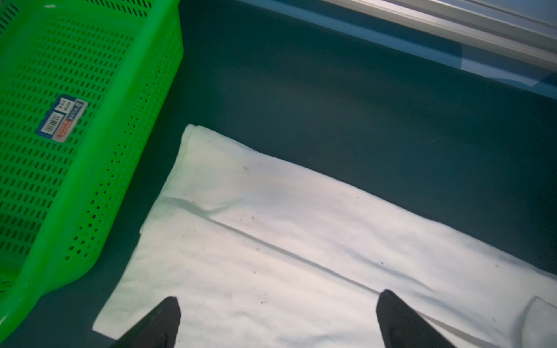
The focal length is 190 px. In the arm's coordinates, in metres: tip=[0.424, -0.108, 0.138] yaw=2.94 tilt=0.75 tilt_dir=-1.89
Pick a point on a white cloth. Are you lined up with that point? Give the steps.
White cloth: pixel (277, 250)
Spot straight below the gripper: (259, 265)
Error right in the picture ≈ 0.021 m
Error up in the picture ≈ 0.014 m
Picture right, in the arm's axes = (cos(yaw), sin(yaw)) = (cos(2.94), sin(2.94)) = (-0.980, 0.200)
Picture up, in the arm's axes = (-sin(yaw), cos(yaw)) = (-0.200, -0.980)
Move = error right × picture right + error up × picture up = 0.021 × (-0.980, 0.200) + 0.014 × (-0.200, -0.980) = (-0.023, -0.010) m
Target = tip + move = (0.424, -0.108) + (-0.023, -0.010) = (0.401, -0.118) m
Length of the move = √((-0.023)² + (-0.010)²) = 0.025 m
Lined up (within 0.02 m)? 0.025 ≥ 0.02, so no
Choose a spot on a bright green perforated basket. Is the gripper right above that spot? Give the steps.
Bright green perforated basket: pixel (97, 51)
Spot straight below the gripper: (259, 265)
Error right in the picture ≈ -0.219 m
Error up in the picture ≈ 0.253 m
Picture right, in the arm's axes = (cos(yaw), sin(yaw)) = (cos(2.94), sin(2.94)) = (-0.980, 0.200)
Picture up, in the arm's axes = (-sin(yaw), cos(yaw)) = (-0.200, -0.980)
Move = error right × picture right + error up × picture up = -0.219 × (-0.980, 0.200) + 0.253 × (-0.200, -0.980) = (0.164, -0.292) m
Target = tip + move = (0.424, -0.108) + (0.164, -0.292) = (0.588, -0.400) m
Length of the move = √(0.164² + (-0.292)²) = 0.335 m
Lined up (within 0.02 m)? 0.335 ≥ 0.02, so no
